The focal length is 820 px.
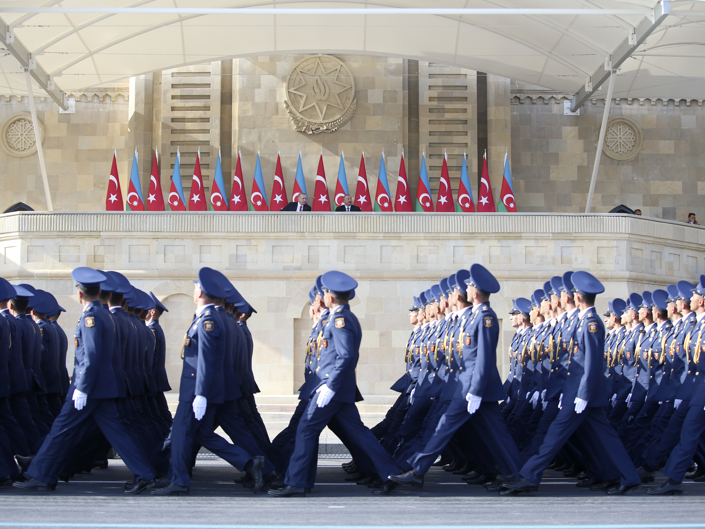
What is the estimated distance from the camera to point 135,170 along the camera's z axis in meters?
19.4

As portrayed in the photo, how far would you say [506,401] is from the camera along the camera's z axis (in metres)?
8.46

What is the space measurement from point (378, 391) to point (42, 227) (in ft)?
21.6

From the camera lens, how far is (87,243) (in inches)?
569

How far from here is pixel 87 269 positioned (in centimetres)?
689

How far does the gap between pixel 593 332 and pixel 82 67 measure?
16.7 metres

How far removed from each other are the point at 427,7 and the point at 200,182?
6726 mm

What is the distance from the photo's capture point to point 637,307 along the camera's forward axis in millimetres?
9211

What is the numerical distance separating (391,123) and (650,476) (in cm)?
1420

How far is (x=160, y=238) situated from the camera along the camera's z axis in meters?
14.5

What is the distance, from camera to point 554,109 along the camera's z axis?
21908mm

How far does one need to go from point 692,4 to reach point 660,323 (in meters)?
9.76

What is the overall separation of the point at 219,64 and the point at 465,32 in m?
6.34

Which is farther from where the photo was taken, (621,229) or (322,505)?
(621,229)

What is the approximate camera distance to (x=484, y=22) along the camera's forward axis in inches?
745

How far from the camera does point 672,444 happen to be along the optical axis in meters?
7.20

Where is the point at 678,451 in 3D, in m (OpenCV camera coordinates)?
(2.66, 1.53, 6.68)

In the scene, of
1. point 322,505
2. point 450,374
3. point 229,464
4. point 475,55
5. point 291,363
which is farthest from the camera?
point 475,55

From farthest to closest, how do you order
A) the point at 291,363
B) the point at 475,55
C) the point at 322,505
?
the point at 475,55 → the point at 291,363 → the point at 322,505

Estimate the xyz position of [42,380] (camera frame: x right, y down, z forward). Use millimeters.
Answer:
(-2952, 1100, 7808)

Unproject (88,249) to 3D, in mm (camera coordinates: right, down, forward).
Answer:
(-4653, -267, 14449)

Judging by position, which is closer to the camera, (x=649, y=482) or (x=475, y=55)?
(x=649, y=482)

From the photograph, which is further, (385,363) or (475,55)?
(475,55)
